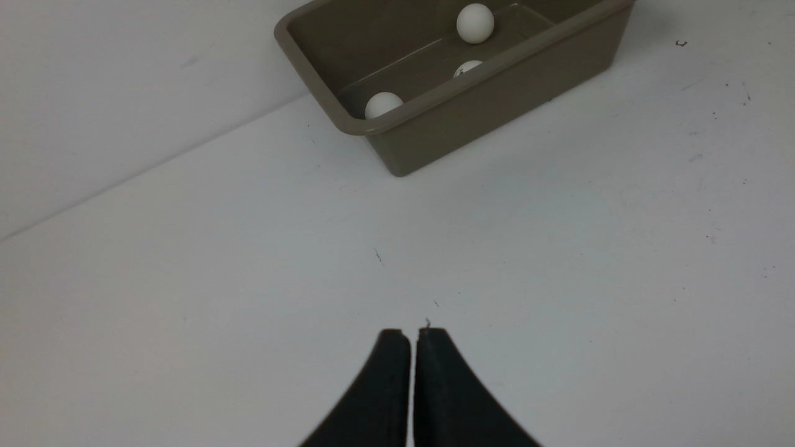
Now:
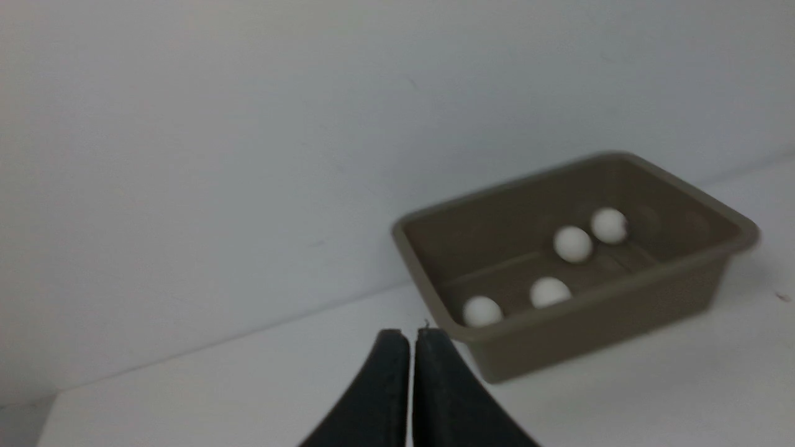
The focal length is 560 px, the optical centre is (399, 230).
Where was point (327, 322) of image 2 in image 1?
[226, 150]
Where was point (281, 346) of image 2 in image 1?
[180, 183]
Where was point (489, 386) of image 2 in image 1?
[402, 182]
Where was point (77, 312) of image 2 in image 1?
out of view
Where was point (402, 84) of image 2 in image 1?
out of view
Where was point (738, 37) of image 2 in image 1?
out of view
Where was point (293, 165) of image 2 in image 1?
out of view
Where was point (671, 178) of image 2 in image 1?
out of view
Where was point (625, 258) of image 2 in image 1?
[528, 31]
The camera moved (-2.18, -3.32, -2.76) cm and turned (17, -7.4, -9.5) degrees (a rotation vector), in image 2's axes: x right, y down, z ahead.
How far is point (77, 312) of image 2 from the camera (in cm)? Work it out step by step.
Same point in image 1: out of view, so can't triangulate
Depth ≈ 59.7 cm
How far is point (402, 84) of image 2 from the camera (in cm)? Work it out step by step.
Same point in image 1: out of view, so can't triangulate
Depth ≈ 55.9 cm
